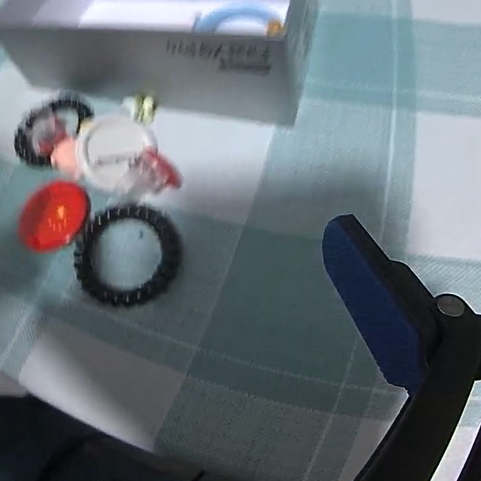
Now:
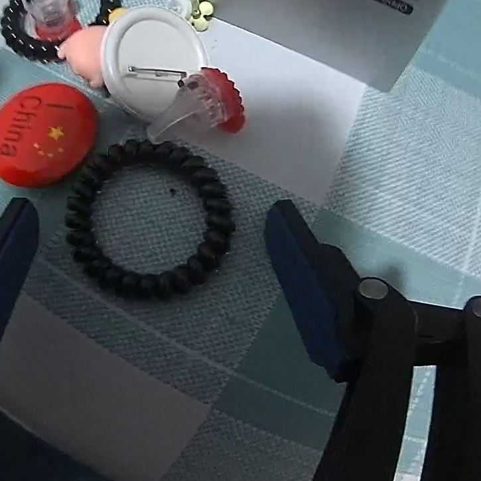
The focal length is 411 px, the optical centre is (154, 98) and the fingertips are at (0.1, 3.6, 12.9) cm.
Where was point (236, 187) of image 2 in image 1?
[182, 223]
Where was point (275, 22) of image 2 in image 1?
[197, 98]
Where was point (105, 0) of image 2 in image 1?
[80, 114]
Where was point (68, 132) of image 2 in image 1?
[68, 210]
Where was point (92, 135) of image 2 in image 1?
[84, 208]
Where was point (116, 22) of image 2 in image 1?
[83, 132]
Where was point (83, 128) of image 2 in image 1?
[78, 205]
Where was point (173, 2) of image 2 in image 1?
[124, 104]
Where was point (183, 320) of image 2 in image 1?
[158, 317]
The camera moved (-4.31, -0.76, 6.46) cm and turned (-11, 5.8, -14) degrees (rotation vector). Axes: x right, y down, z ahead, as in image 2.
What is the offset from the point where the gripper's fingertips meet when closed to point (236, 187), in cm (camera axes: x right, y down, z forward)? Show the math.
In image 1: (182, 223)
Lens distortion: small
Corrected for the turn = (182, 223) rotated by (11, -5.8, 14) degrees = (120, 139)
Shift in x = 120 - 236 = -116 px
Pixels from centre = 120 - 154 = -34 px
Depth = (focal length · move right - pixels from centre · move ahead) / shift = (411 · (-4.31) - (-34) · 6.46) / (-116) = (-1771.41 - (-219.64)) / (-116) = -1551.77 / (-116) = 13.4 cm
Right of the camera ≈ 2.8 cm
Down from the camera ≈ 3.0 cm
From the fingertips = (right, down, depth) - fingertips = (2.8, 3.0, 13.4) - (0.1, 3.6, 12.9) = (2.7, -0.6, 0.5) cm
If I closed now, would that point be between the fingertips? maybe
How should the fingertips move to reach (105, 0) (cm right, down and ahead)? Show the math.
In image 1: (80, 114)
Lens distortion: small
Corrected for the turn = (80, 114) rotated by (11, -5.8, 14) degrees = (43, 10)
Shift in x = 43 - 105 = -62 px
Pixels from centre = 43 - 154 = -111 px
Depth = (focal length · move right - pixels from centre · move ahead) / shift = (411 · (-4.31) - (-111) · 6.46) / (-62) = (-1771.41 - (-717.06)) / (-62) = -1054.35 / (-62) = 17.0 cm
Right of the camera = (x - centre x) · depth / focal length = (105 - 154) · 17.0 / 411 = -2.0 cm
Down from the camera = (y - centre y) · depth / focal length = (0 - 98) · 17.0 / 411 = -4.1 cm
From the fingertips = (right, down, depth) - fingertips = (-2.0, -4.1, 17.0) - (0.1, 3.6, 12.9) = (-2.1, -7.7, 4.1) cm
If I closed now, would that point be between the fingertips? no
